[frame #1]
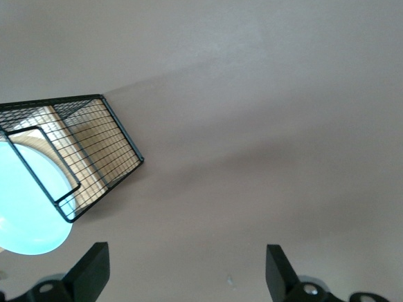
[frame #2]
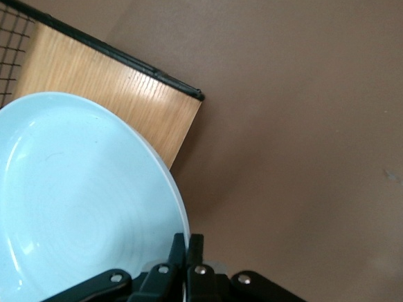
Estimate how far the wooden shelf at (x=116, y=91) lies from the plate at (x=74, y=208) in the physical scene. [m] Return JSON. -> {"value_m": 0.106}
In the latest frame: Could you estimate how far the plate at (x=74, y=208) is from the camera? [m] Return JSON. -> {"value_m": 0.192}
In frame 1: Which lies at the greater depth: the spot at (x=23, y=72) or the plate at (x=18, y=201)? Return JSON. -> {"value": "spot at (x=23, y=72)"}
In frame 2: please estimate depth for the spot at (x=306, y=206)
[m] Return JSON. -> {"value_m": 0.440}
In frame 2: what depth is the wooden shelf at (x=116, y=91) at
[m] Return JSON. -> {"value_m": 0.239}
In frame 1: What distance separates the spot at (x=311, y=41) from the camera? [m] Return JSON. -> {"value_m": 0.447}
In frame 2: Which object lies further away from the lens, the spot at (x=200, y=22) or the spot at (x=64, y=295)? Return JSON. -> {"value": "spot at (x=200, y=22)"}
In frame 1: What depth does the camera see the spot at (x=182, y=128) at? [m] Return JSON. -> {"value_m": 0.523}
